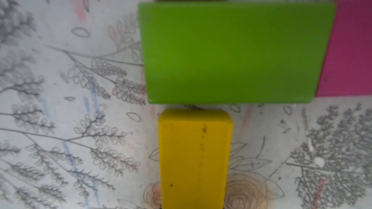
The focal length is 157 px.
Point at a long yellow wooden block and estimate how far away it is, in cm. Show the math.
Pixel: (194, 171)
Edges: (161, 188), (225, 188)
Apparent span = 225 - 161 = 64 px
Actual span ≈ 2.9 cm
Depth = focal length * actual span / apparent span = 157 * 2.9 / 64 = 7.1 cm
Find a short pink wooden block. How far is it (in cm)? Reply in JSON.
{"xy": [368, 45], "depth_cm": 5.2}
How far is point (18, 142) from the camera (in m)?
0.079
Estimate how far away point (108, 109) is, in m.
0.073
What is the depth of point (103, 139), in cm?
7.9
